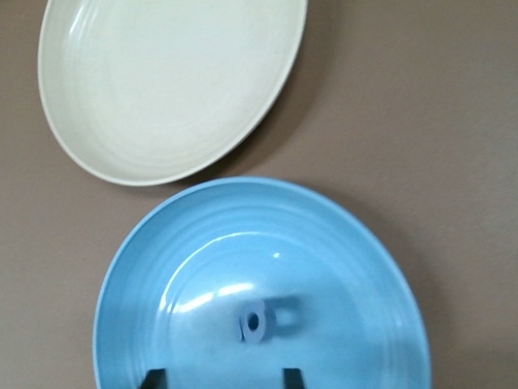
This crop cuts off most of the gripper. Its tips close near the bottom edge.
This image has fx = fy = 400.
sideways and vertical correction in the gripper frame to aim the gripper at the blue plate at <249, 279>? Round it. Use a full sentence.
To center the blue plate at <249, 279> on the tool axis, the gripper moves 1 centimetre right and 3 centimetres up.
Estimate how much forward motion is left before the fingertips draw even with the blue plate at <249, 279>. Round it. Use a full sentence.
The along-axis distance from the fingertips to the blue plate at <249, 279> works out to 7 centimetres.
